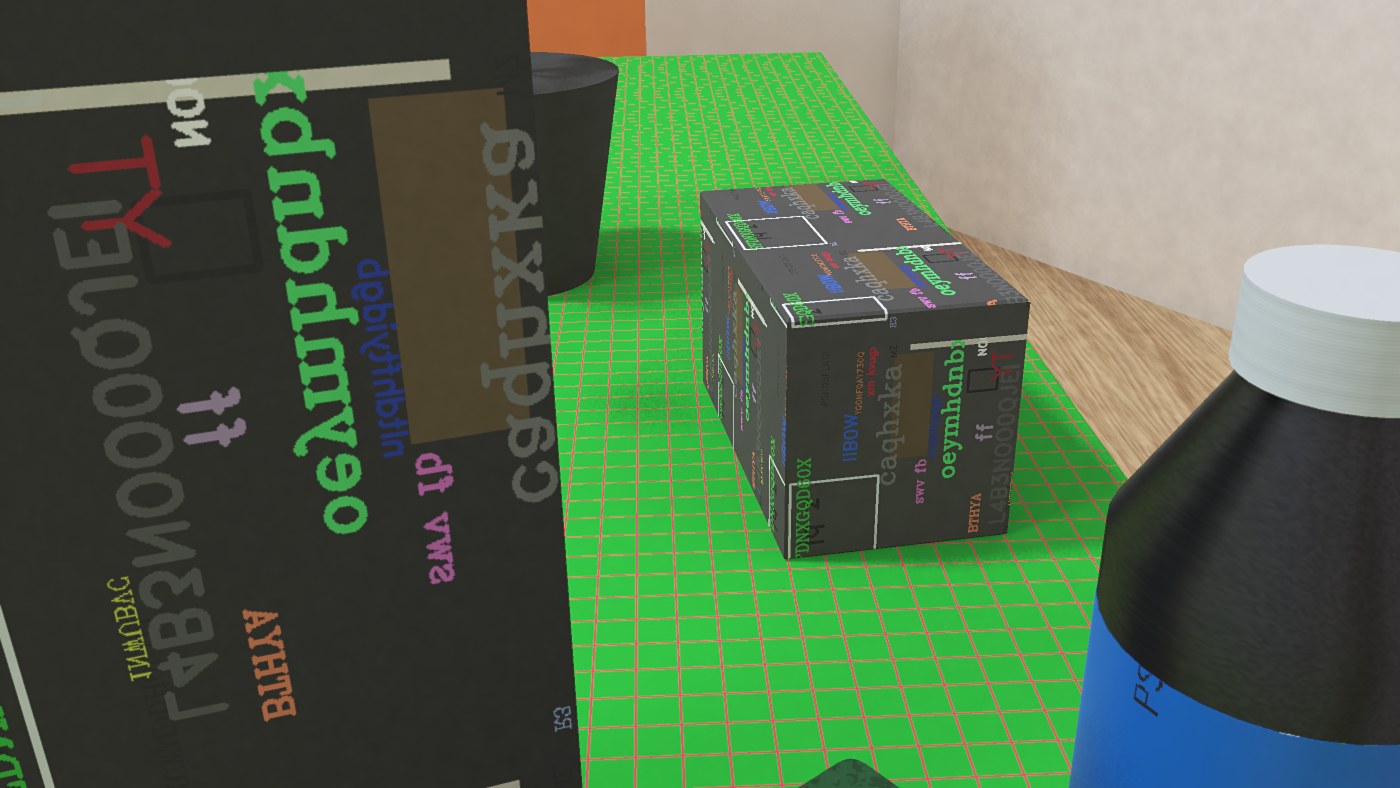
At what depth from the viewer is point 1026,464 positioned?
0.404m

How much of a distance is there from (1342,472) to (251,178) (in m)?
0.143

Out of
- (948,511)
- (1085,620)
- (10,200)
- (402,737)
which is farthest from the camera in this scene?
(948,511)

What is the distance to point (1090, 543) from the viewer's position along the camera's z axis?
0.361 m

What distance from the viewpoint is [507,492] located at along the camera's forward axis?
187 millimetres

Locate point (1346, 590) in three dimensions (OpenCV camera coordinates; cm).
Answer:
(8.2, 2.5, 16.2)

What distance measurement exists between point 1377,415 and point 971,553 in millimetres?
201

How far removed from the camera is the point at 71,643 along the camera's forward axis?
174mm

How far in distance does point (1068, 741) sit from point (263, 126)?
0.718 feet

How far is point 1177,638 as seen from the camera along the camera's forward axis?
0.571ft

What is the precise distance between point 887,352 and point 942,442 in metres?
0.033

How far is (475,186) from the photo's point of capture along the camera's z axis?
167 millimetres

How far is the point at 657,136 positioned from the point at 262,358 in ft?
2.175

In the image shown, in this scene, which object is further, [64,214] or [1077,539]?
[1077,539]

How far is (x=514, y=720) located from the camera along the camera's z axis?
203mm

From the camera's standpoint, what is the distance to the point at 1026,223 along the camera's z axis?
3.383m

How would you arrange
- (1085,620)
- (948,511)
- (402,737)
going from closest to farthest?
(402,737) → (1085,620) → (948,511)

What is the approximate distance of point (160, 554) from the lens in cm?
17.3

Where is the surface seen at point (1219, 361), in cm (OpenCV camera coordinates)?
(113.0, -7.1, 276.1)

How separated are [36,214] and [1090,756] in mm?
168

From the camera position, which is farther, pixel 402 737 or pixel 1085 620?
pixel 1085 620

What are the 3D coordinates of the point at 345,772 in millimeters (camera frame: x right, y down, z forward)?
(-55, 59, 197)
